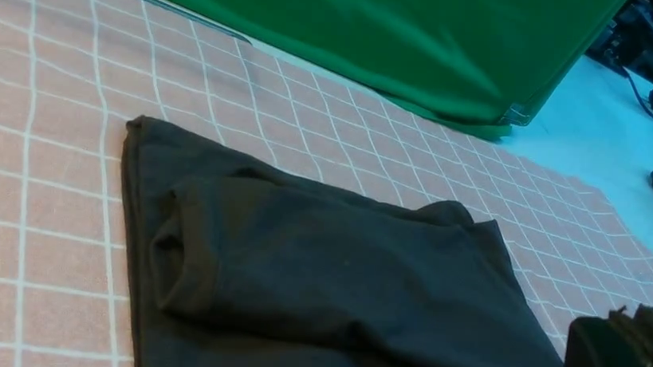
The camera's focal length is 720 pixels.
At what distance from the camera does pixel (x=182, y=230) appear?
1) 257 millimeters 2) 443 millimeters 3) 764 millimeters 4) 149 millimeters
2
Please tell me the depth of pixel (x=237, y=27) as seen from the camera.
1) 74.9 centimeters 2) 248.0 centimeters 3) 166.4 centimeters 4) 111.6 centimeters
1
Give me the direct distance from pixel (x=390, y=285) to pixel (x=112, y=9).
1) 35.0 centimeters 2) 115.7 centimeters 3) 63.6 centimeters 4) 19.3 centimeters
1
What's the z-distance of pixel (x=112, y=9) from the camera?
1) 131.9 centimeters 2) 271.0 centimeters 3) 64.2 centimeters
3
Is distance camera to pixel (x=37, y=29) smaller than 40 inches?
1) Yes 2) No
1
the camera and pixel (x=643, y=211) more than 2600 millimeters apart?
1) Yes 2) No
2
